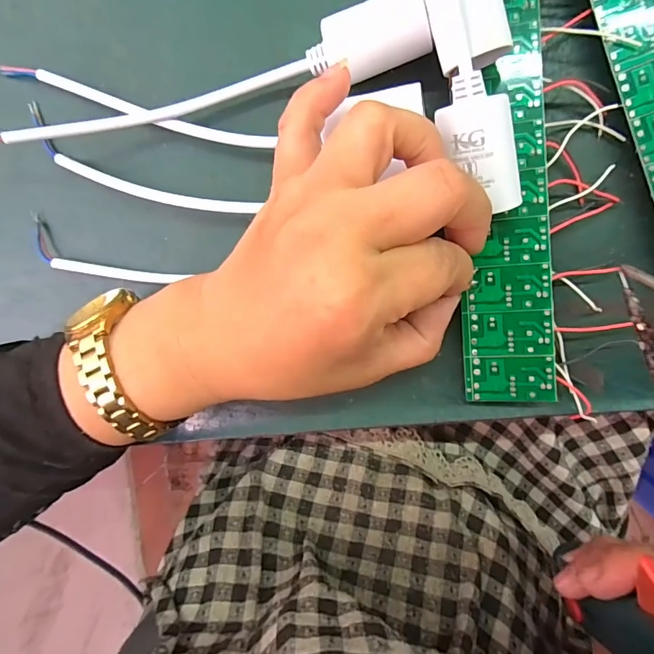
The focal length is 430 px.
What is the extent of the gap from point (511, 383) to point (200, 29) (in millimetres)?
216

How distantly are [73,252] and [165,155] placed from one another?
7.0 centimetres

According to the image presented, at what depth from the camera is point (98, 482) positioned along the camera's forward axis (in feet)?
2.990

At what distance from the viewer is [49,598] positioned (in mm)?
825

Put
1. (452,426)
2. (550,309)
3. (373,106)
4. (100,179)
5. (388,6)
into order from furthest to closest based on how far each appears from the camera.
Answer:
(452,426) → (100,179) → (550,309) → (388,6) → (373,106)

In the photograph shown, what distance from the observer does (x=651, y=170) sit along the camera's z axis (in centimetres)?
17.0

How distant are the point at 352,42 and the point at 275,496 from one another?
0.822ft

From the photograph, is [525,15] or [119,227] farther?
[119,227]

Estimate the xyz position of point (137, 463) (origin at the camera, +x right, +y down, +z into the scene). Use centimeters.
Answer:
(-43.4, 31.1, 106.1)

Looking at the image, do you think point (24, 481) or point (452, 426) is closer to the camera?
point (24, 481)

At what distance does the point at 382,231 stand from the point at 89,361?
0.403 ft

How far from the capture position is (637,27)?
16.1 centimetres

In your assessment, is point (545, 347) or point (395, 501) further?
point (395, 501)

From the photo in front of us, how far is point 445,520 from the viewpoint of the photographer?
0.860ft

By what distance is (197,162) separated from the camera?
0.206m

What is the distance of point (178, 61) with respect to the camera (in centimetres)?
19.8

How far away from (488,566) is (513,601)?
20mm

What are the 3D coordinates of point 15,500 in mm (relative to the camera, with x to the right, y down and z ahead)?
(-125, 69, 189)

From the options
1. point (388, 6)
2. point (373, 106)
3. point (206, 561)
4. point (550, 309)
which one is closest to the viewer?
point (373, 106)

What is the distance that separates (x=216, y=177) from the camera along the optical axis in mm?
205

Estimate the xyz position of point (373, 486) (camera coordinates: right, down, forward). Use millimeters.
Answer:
(30, 98, 276)

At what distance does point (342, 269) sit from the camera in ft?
0.425

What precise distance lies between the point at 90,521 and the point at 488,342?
96.6cm
